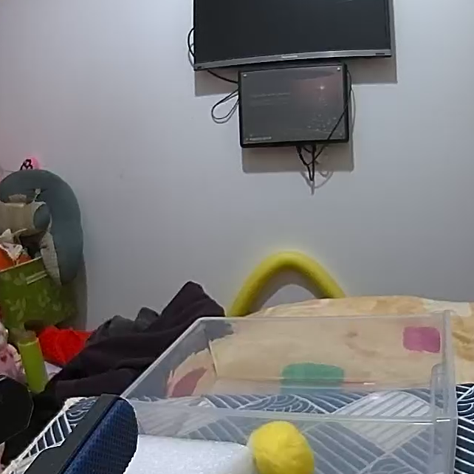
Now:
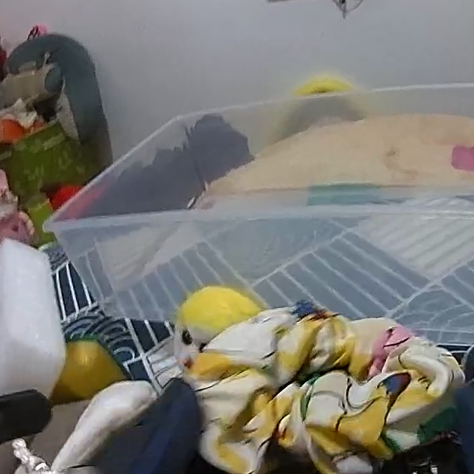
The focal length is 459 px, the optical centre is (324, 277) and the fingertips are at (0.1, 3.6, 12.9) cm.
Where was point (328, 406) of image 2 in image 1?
out of view
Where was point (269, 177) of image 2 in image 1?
[249, 353]
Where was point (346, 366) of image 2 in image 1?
out of view
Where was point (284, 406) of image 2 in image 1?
out of view
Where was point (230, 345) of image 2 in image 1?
out of view
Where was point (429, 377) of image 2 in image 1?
out of view
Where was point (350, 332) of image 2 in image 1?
out of view
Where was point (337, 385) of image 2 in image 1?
out of view
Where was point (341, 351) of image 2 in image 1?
out of view
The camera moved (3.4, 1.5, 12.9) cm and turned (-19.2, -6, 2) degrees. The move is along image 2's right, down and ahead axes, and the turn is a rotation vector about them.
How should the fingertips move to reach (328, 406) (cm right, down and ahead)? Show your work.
Same point in image 1: out of view, so can't triangulate
Estimated depth ≈ 10.7 cm
Right of the camera = (x − centre x) × depth / focal length = (328 − 324) × 10.7 / 459 = 0.1 cm
Down from the camera = (y − centre y) × depth / focal length = (406 − 277) × 10.7 / 459 = 3.0 cm
From the fingertips = (right, down, depth) − fingertips = (0.1, 3.0, 10.7) − (0.1, 3.6, 12.9) = (0.0, -0.6, -2.2) cm
Is that point where the fingertips would close? maybe
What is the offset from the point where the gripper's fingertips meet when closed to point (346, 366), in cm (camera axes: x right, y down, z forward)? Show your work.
Same point in image 1: out of view, so can't triangulate
Estimated depth ≈ 12.3 cm
Right of the camera = (x − centre x) × depth / focal length = (346 − 324) × 12.3 / 459 = 0.6 cm
Down from the camera = (y − centre y) × depth / focal length = (366 − 277) × 12.3 / 459 = 2.4 cm
From the fingertips = (right, down, depth) − fingertips = (0.6, 2.4, 12.3) − (0.1, 3.6, 12.9) = (0.5, -1.2, -0.6) cm
Is that point where the fingertips would close? maybe
